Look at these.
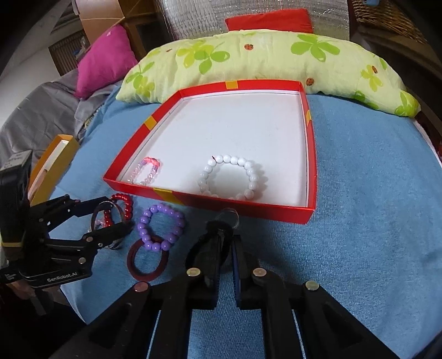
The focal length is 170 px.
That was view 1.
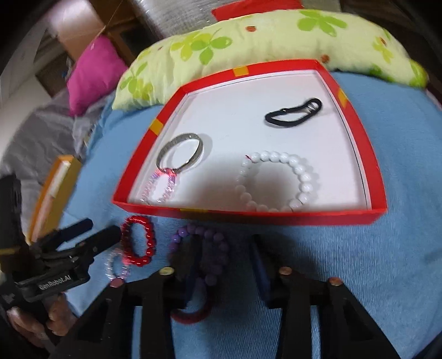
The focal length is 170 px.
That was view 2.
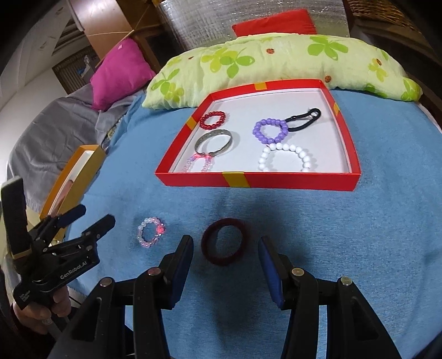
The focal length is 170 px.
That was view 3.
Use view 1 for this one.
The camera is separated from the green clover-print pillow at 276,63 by 240 mm.
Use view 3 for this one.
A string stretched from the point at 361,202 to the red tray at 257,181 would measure 123 mm.
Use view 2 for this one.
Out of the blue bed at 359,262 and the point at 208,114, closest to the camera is the blue bed at 359,262.
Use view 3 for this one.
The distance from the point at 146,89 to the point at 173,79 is 417 mm.
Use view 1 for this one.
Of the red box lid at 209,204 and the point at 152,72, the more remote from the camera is the point at 152,72.
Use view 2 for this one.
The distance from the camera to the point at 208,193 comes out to 161 mm.
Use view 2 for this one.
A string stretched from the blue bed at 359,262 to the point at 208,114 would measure 252 mm.
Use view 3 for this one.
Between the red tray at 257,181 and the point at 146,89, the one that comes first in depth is the red tray at 257,181.
